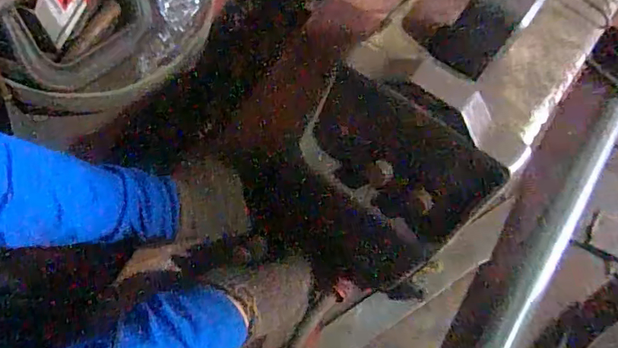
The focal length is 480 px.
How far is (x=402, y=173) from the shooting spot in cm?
40.7

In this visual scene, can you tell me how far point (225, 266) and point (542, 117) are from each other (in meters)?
0.286

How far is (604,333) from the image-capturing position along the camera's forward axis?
544 mm

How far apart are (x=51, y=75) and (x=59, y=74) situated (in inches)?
0.44

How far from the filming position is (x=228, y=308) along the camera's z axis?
0.416 m

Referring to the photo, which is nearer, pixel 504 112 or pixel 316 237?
pixel 504 112

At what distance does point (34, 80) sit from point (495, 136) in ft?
1.883

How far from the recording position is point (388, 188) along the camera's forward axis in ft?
1.364

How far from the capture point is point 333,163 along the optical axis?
425mm

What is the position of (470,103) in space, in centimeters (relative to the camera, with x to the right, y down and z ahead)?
(11.3, -5.2, 36.6)

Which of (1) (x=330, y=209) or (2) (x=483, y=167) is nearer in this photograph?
(2) (x=483, y=167)

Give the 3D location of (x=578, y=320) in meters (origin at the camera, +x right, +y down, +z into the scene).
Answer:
(0.282, 0.156, 0.569)

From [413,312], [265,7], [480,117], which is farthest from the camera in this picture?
[265,7]

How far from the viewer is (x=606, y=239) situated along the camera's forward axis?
0.634m

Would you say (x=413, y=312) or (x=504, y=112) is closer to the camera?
(x=504, y=112)

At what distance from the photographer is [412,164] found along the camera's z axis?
40.0 centimetres

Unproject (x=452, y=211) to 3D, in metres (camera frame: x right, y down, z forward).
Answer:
(0.109, 0.028, 0.396)

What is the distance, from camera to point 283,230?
448mm

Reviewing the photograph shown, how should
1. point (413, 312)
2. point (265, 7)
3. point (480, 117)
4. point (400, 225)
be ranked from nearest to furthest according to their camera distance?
1. point (480, 117)
2. point (400, 225)
3. point (413, 312)
4. point (265, 7)

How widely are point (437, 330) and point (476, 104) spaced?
28.2 centimetres

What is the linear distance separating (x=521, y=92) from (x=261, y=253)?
253 mm

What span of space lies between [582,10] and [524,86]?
11.0cm

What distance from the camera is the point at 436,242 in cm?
40.7
